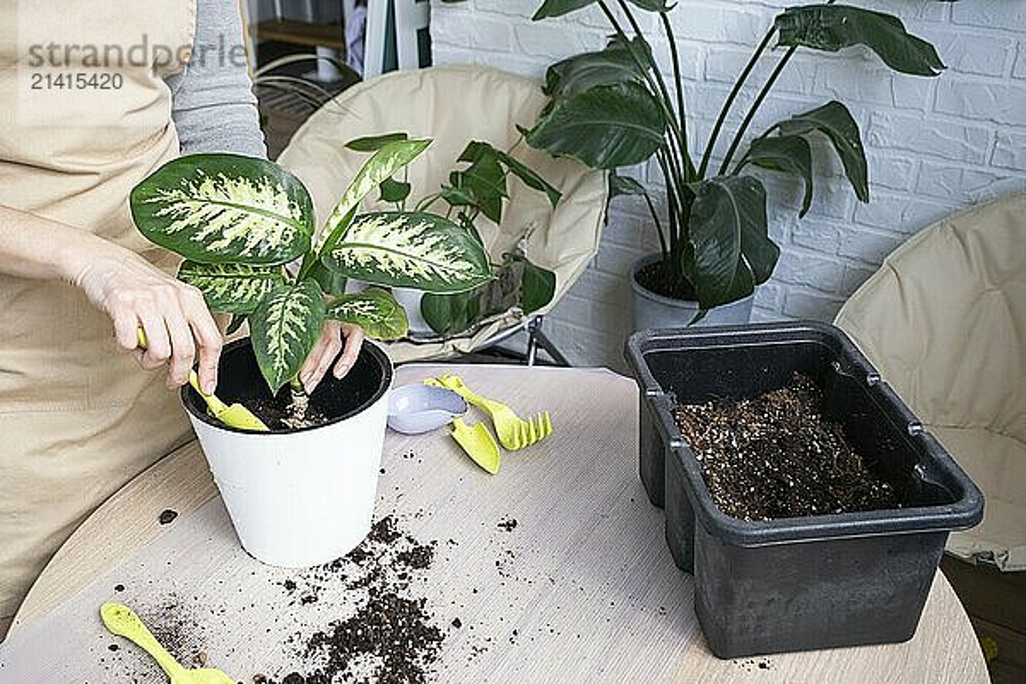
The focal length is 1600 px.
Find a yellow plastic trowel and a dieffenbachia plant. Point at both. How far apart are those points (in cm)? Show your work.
Yellow plastic trowel: pixel (219, 406), depth: about 146.2 cm
Dieffenbachia plant: pixel (283, 233), depth: about 142.8 cm
Gap in the image plane: about 16.8 cm
Depth gap = 146.2 - 142.8 = 3.4 cm
Straight-line distance = sqrt(gap in the image plane^2 + depth gap^2) = sqrt(16.8^2 + 3.4^2) = 17.1 cm
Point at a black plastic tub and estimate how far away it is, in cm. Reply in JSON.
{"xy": [811, 549], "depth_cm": 133.0}
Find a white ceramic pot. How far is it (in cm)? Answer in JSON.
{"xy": [300, 464], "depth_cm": 143.9}
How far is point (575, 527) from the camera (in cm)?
157.7
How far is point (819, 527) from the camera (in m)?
1.304
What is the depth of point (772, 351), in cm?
158.7
